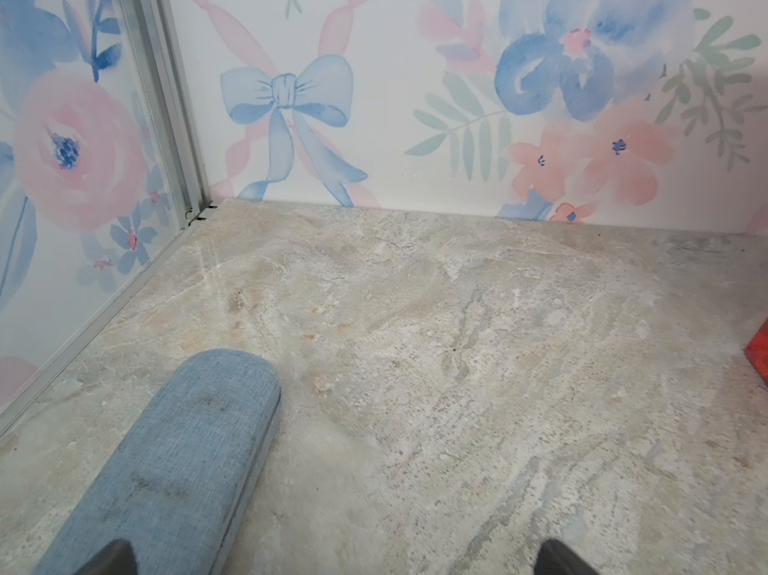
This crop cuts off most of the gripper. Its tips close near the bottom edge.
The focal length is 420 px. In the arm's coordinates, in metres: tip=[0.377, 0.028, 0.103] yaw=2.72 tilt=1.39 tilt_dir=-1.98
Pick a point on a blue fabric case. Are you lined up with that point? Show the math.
Blue fabric case: pixel (174, 488)
Going straight down, the gripper lands: below the image
Offset right in the image: about -0.070 m
Offset up in the image: about 0.055 m
Image right, in the arm's axes = (cos(yaw), sin(yaw)) = (cos(2.72), sin(2.72)) = (-0.912, 0.409)
Image up, in the arm's axes = (-sin(yaw), cos(yaw)) = (-0.409, -0.912)
Move = offset right * image right + offset up * image up = -0.070 * (-0.912, 0.409) + 0.055 * (-0.409, -0.912) = (0.041, -0.079) m
New position = tip + move = (0.377, 0.028) + (0.041, -0.079) = (0.418, -0.051) m
Distance to move = sqrt(0.041^2 + (-0.079)^2) = 0.089 m
Lined up (within 0.02 m)? 0.089 >= 0.02, so no
